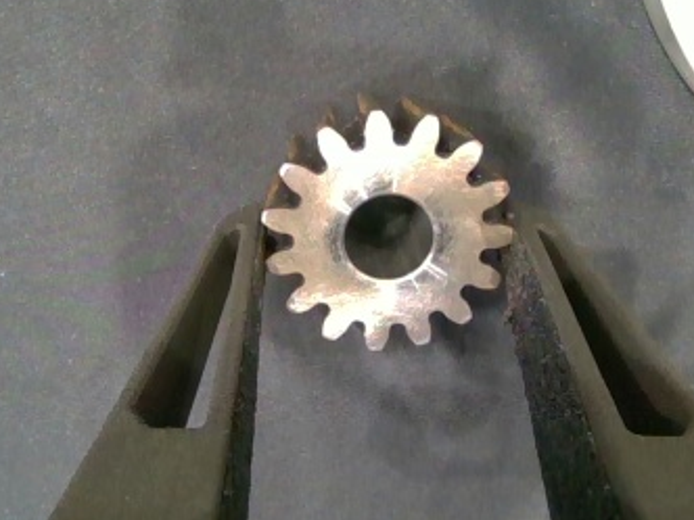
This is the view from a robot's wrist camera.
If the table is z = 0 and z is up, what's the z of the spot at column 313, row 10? 0.0 in
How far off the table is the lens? 5.1 in
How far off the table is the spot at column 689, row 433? 2.7 in
